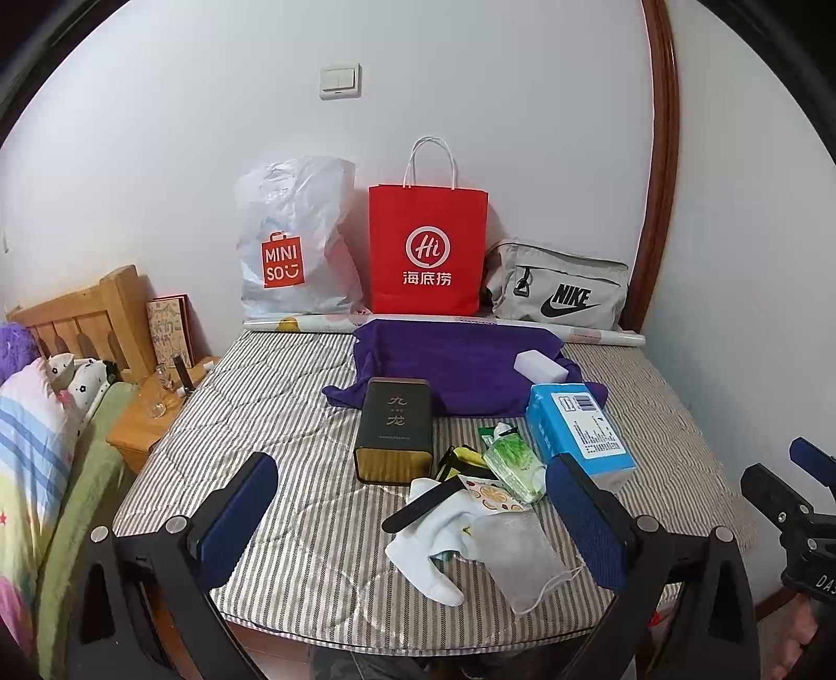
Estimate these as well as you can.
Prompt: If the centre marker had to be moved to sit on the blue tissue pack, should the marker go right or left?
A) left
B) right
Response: B)

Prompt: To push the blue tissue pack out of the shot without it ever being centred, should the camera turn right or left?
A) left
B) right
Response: A)

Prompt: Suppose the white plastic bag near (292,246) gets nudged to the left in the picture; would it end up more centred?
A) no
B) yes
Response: A)

